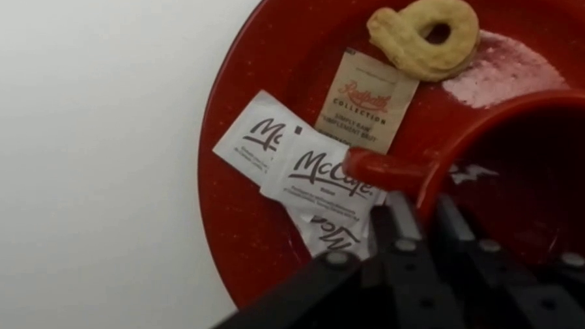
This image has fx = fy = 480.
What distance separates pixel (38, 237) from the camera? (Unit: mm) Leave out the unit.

302

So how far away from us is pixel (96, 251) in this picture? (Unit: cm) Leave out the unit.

29.4

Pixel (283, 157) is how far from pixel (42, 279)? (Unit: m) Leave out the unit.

0.174

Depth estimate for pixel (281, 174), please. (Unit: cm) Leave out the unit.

25.0

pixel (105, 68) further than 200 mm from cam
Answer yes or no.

Yes.

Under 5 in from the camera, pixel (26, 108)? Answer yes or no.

No.

